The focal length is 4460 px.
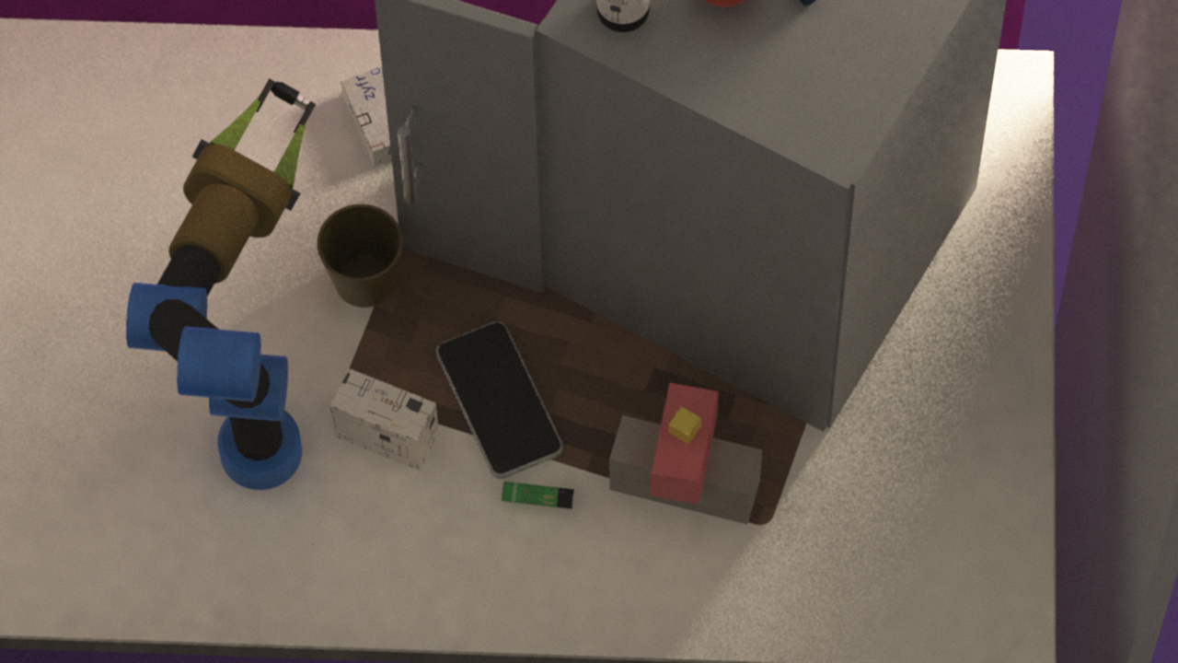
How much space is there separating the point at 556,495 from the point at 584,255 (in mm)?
220

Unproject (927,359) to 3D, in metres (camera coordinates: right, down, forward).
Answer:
(0.313, 0.026, 4.130)

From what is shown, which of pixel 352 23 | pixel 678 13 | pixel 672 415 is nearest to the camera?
pixel 678 13

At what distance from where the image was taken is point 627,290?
406.9cm

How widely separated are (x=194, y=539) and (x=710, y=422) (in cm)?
48.8

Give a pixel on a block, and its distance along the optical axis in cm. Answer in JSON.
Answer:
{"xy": [685, 424], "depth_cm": 394.5}

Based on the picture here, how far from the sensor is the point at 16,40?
4.279 m

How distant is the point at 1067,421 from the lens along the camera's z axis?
4.656m

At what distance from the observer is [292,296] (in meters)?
4.162

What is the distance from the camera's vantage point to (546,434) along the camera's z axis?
13.425ft

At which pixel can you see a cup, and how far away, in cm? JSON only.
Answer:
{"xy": [361, 253], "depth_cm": 417.2}

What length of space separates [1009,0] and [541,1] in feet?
1.659

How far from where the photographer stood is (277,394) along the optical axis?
12.884 feet

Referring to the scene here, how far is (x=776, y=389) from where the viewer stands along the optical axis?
4.077 metres

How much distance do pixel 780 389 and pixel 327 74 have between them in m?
0.554

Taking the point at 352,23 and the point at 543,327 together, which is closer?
the point at 543,327

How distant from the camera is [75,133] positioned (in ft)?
13.897

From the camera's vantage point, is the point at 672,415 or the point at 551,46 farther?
the point at 672,415

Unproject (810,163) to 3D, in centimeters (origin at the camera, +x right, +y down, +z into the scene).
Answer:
(18.2, -13.8, 366.0)
